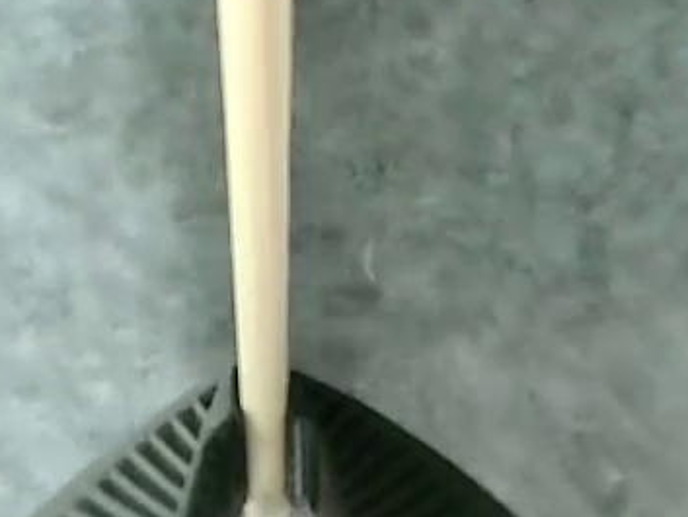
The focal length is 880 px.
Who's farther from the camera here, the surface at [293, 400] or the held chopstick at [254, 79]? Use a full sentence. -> Between the surface at [293, 400] and the held chopstick at [254, 79], the more distant from the lens is the surface at [293, 400].
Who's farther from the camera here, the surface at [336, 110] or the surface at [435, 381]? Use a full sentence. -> Between the surface at [336, 110] and the surface at [435, 381], the more distant from the lens is the surface at [435, 381].
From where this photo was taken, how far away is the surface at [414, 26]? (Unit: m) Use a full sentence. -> The distance between the lens and the surface at [414, 26] is 0.102 m.
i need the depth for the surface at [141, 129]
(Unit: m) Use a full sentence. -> The distance between the lens and the surface at [141, 129] is 0.107 m.
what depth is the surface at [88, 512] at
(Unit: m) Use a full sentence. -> The surface at [88, 512] appears at a camera distance of 0.096 m.
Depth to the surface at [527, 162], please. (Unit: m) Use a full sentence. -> Looking through the camera, the surface at [527, 162] is about 0.112 m away.
